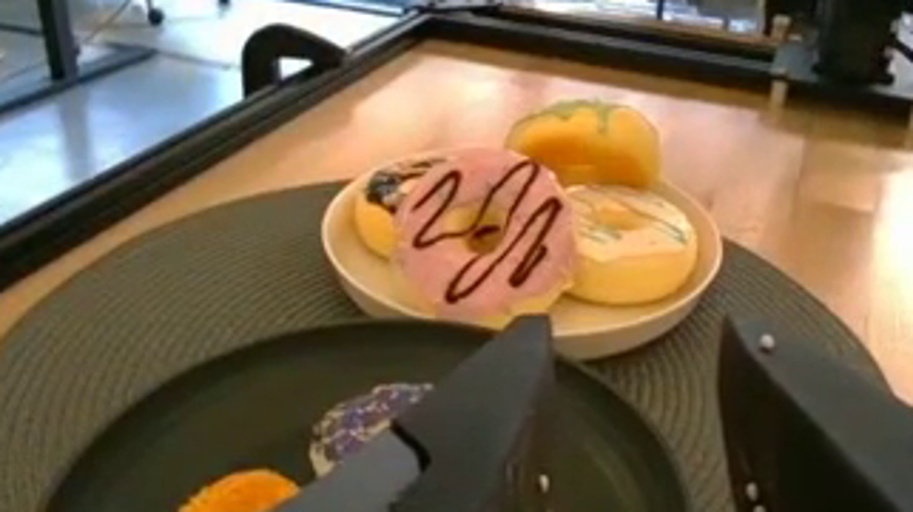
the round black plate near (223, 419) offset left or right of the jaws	left by 12.6 cm
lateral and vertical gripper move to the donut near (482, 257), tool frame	left by 4.3 cm, down by 10.2 cm
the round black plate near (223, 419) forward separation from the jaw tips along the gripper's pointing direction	17.5 cm
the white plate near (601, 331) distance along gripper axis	23.9 cm
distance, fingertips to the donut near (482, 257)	28.9 cm
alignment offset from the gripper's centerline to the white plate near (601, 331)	right by 0.7 cm, down by 12.3 cm
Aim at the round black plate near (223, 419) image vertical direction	down
